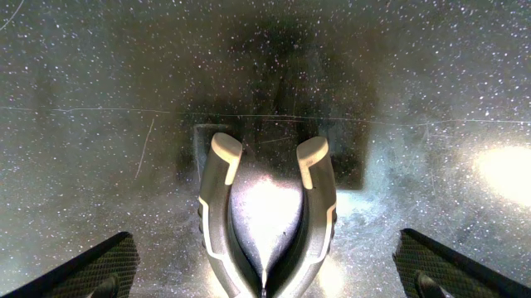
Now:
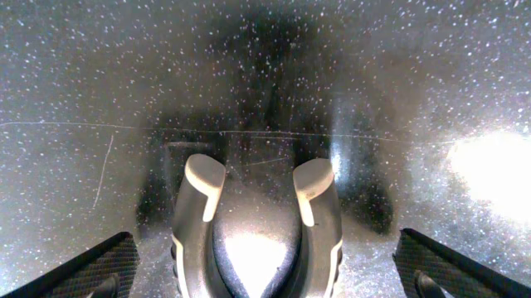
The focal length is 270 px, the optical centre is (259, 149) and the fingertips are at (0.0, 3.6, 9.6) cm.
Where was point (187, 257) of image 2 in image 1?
[211, 214]
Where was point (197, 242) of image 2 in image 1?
[219, 202]
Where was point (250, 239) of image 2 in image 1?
[262, 204]
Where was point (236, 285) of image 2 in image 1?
[249, 248]
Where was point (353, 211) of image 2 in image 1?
[347, 183]
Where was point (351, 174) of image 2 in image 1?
[344, 151]
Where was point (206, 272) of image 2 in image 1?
[226, 229]
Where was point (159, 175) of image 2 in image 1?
[189, 151]
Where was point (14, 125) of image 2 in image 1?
[79, 110]
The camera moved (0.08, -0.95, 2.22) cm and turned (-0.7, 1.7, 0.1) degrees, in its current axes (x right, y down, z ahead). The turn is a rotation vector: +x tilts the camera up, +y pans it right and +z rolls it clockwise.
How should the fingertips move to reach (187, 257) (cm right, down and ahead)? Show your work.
In image 1: (211, 214)
Lens distortion: small
Corrected for the turn = (211, 214) rotated by (0.7, -1.7, -0.1) degrees = (203, 211)
Parallax in y = 211 − 257 = -46 px
Pixels from centre = 211 − 149 = 62 px
Depth = (focal length × move down − pixels from centre × move ahead) ÷ parallax = (270 × (-0.95) − 62 × 2.22) ÷ (-46) = (-256.5 − 137.64) ÷ (-46) = -394.14 ÷ (-46) = 8.6 cm
Right of the camera = (x − centre x) × depth ÷ focal length = (187 − 259) × 8.6 ÷ 270 = -2.3 cm
Down from the camera = (y − centre y) × depth ÷ focal length = (257 − 149) × 8.6 ÷ 270 = 3.4 cm
From the fingertips = (right, down, depth) − fingertips = (-2.3, 3.4, 8.6) − (0.0, 3.6, 9.6) = (-2.3, -0.2, -1.0) cm
Between the fingers? maybe
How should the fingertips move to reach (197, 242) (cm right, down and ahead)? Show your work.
In image 1: (219, 202)
Lens distortion: small
Corrected for the turn = (219, 202) rotated by (0.7, -1.7, -0.1) degrees = (211, 199)
Parallax in y = 199 − 242 = -43 px
Pixels from centre = 199 − 149 = 50 px
Depth = (focal length × move down − pixels from centre × move ahead) ÷ parallax = (270 × (-0.95) − 50 × 2.22) ÷ (-43) = (-256.5 − 111) ÷ (-43) = -367.5 ÷ (-43) = 8.5 cm
Right of the camera = (x − centre x) × depth ÷ focal length = (197 − 259) × 8.5 ÷ 270 = -2.0 cm
Down from the camera = (y − centre y) × depth ÷ focal length = (242 − 149) × 8.5 ÷ 270 = 2.9 cm
From the fingertips = (right, down, depth) − fingertips = (-2.0, 2.9, 8.5) − (0.0, 3.6, 9.6) = (-2.0, -0.7, -1.1) cm
Between the fingers? maybe
